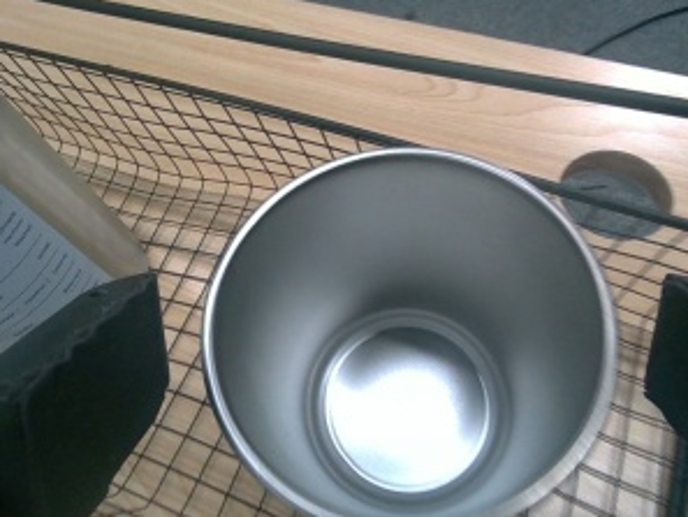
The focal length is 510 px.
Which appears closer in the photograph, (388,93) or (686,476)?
(686,476)

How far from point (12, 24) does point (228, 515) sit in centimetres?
34.8

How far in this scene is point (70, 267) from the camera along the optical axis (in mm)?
179

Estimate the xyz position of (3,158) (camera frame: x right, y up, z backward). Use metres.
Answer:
(-0.100, 0.029, -0.151)

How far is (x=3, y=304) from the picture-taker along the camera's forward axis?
6.43 inches

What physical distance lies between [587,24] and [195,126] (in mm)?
1265

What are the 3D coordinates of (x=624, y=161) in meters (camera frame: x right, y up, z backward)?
(0.135, 0.047, -0.237)

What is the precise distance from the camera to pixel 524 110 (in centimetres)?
25.8

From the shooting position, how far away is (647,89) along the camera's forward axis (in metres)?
0.25

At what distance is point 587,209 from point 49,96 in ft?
1.01

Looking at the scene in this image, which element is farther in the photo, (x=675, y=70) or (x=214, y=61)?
(x=675, y=70)

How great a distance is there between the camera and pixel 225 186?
259 mm

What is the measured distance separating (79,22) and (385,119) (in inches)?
8.82

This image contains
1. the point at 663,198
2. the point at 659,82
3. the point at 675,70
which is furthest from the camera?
the point at 675,70

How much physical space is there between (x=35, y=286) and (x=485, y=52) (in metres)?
0.25

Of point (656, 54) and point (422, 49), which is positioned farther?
point (656, 54)

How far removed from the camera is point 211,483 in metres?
0.19

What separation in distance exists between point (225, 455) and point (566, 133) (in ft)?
0.71

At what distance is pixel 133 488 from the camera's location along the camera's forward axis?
0.20m

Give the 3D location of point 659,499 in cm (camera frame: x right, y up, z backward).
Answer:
(11.0, -8.4, -17.0)

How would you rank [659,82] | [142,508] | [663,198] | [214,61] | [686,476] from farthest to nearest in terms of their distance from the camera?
[214,61]
[659,82]
[663,198]
[142,508]
[686,476]

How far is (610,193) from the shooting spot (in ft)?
0.75

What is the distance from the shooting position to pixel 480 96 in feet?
0.87
